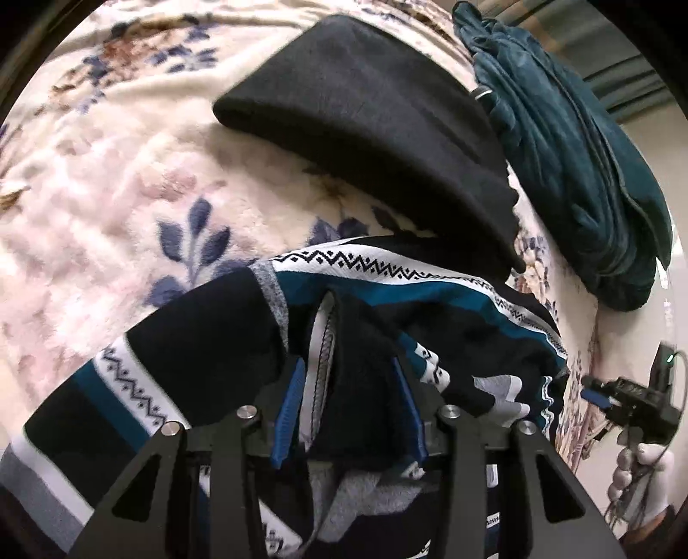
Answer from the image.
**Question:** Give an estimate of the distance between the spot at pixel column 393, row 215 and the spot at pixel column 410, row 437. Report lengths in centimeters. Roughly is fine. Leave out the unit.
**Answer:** 18

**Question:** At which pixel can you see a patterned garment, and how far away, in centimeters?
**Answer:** column 207, row 344, 11 cm

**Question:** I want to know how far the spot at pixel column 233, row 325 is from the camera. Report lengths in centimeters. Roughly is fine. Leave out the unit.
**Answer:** 12

